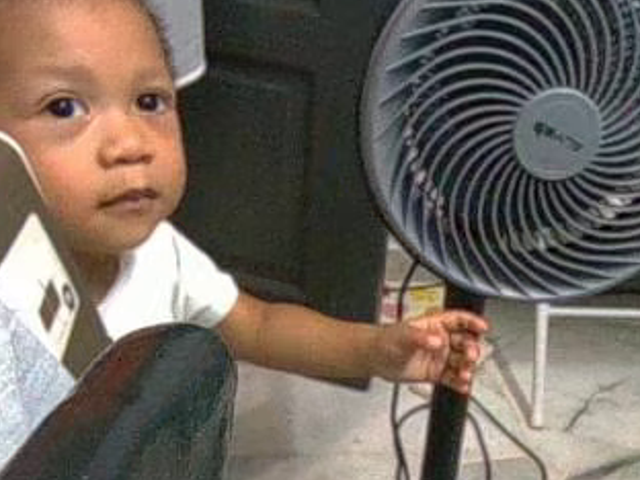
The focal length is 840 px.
Question: So how far away from us is the surface at (202,337) in this picture? Report lengths in millimeters.
Answer: ~95 millimetres

Question: Checking: how far is the surface at (109,167) from my camera right now? Report lengths in millimeters.
Answer: ~471 millimetres

Question: Find the distance between the surface at (620,448) and the camera. Report lengths in millimeters.
Answer: ~1243 millimetres

Question: In this picture, how far from the camera is the surface at (413,351)? Report lengths in millimeters.
Answer: ~603 millimetres

